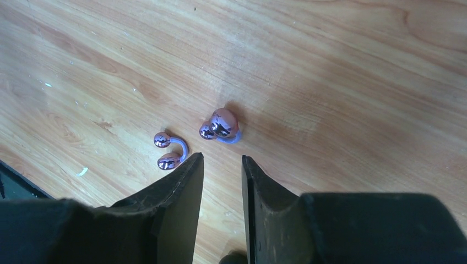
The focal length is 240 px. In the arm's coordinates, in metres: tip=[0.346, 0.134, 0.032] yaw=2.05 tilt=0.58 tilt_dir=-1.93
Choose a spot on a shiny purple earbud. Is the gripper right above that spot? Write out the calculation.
Shiny purple earbud: at (219, 128)
Spot straight below the gripper: (234, 145)
Error right in the picture ≈ -0.003 m
Error up in the picture ≈ 0.018 m
Picture right, in the arm's axes = (cos(yaw), sin(yaw)) = (cos(2.05), sin(2.05)) = (-0.461, 0.887)
Picture up, in the arm's axes = (-sin(yaw), cos(yaw)) = (-0.887, -0.461)
Move = error right × picture right + error up × picture up = -0.003 × (-0.461, 0.887) + 0.018 × (-0.887, -0.461) = (-0.015, -0.011) m
Target = tip + move = (0.346, 0.134) + (-0.015, -0.011) = (0.331, 0.123) m
Distance to move = √((-0.015)² + (-0.011)²) = 0.019 m
Lined up (within 0.02 m)? 0.019 < 0.02, so yes
